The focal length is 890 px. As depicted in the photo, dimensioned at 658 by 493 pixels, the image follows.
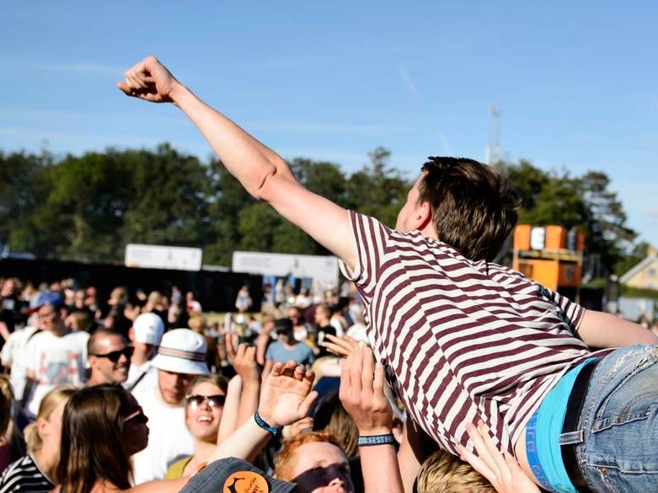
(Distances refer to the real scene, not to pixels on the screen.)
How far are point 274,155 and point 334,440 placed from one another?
1.57 m

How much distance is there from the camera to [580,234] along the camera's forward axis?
29680 millimetres

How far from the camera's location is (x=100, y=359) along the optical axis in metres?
6.65

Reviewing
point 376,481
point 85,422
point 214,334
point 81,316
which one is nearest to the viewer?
point 376,481

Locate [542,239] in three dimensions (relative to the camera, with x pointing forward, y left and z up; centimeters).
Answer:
(2795, -685, 21)

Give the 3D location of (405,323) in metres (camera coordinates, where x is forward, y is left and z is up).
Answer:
(2.50, -0.22, -0.22)

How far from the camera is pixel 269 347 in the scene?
968cm

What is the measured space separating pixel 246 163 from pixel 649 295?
61.9 meters

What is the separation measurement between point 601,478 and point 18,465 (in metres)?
2.82

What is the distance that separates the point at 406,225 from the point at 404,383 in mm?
569

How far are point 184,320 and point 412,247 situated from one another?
12189mm

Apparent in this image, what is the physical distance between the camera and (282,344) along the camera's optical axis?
9548 millimetres

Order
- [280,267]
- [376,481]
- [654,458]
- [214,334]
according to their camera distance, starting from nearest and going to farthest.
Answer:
[654,458]
[376,481]
[214,334]
[280,267]

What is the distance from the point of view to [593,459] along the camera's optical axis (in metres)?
2.05

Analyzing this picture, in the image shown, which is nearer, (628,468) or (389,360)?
(628,468)

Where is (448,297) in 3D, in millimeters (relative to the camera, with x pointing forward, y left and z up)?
(2486, -339, -146)

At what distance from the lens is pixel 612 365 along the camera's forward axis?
2.15 m

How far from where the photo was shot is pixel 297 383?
3.39 meters

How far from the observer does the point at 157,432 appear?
5716mm

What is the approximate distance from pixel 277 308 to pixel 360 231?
2775cm

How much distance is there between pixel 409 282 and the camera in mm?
2542

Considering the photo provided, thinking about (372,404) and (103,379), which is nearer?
(372,404)

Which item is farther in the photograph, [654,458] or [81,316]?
[81,316]
